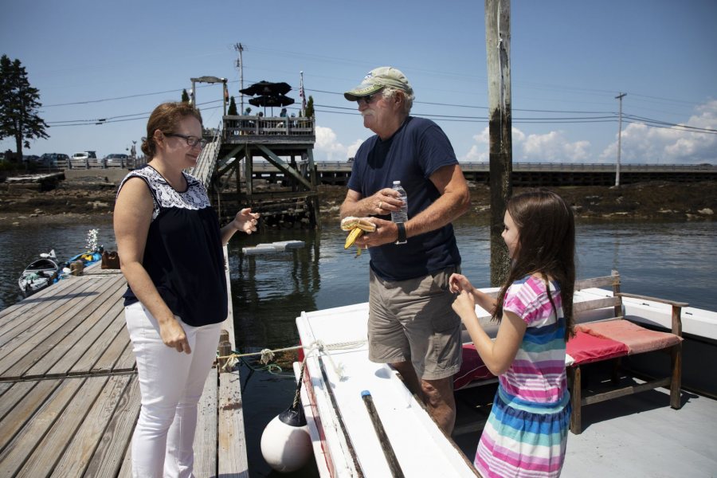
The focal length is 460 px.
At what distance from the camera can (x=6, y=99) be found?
156 ft

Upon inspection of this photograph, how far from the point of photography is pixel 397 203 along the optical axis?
2.19m

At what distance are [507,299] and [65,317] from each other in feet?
18.7

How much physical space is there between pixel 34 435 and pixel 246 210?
192 centimetres

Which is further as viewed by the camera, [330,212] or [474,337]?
[330,212]

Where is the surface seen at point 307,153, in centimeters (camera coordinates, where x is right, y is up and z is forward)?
(-266, 451, 2441)

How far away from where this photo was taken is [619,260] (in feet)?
47.6

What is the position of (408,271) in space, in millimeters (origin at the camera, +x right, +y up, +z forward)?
(250, -162, 2326)

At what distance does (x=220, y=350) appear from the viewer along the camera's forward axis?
4098mm

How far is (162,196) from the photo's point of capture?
6.54 ft

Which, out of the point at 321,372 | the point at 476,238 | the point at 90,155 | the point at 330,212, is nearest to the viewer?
the point at 321,372

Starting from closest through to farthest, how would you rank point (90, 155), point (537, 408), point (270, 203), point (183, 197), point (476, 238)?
point (537, 408) → point (183, 197) → point (476, 238) → point (270, 203) → point (90, 155)

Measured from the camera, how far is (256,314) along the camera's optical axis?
30.9 feet

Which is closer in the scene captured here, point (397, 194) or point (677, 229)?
point (397, 194)

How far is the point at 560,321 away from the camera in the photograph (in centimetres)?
174

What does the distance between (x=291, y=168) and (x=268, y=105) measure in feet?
22.0

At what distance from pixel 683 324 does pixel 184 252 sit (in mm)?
4302

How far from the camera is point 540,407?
1711 millimetres

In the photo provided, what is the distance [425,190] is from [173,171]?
120cm

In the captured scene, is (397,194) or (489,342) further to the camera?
(397,194)

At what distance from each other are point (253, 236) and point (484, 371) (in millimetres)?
22014

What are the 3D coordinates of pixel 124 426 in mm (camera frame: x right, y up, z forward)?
(-1494, -1199, 2961)

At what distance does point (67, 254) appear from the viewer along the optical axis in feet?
59.8
